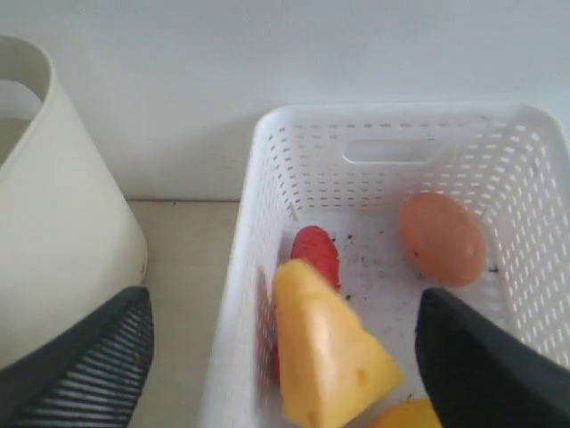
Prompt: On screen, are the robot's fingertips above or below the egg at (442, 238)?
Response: Below

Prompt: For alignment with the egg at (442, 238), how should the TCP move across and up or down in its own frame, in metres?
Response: Right 0.086 metres, down 0.031 metres

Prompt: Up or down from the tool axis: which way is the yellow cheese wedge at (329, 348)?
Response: Down

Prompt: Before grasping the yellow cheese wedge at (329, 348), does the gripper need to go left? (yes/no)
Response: No

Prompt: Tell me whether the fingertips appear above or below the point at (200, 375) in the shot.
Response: Above

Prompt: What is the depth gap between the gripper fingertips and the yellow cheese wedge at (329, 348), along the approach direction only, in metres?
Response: 0.048 metres

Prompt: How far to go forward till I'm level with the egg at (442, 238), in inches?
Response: 4.5 inches

